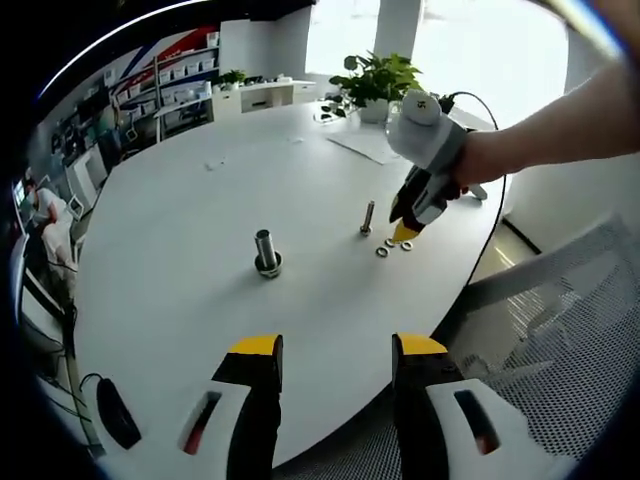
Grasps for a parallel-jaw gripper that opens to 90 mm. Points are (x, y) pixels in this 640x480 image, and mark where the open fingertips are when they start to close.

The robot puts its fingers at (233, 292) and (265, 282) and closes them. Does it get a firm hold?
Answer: No

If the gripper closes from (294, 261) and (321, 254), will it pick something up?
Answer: No

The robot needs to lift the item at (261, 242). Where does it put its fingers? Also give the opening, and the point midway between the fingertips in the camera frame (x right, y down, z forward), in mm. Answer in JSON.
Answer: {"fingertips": [[245, 260], [286, 246]], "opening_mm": 55, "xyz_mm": [-83, 12, 253]}

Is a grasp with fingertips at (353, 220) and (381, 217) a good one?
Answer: Yes

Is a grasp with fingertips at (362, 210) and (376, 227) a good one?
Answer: Yes

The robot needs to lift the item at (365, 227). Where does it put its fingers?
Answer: [[362, 210], [373, 227]]

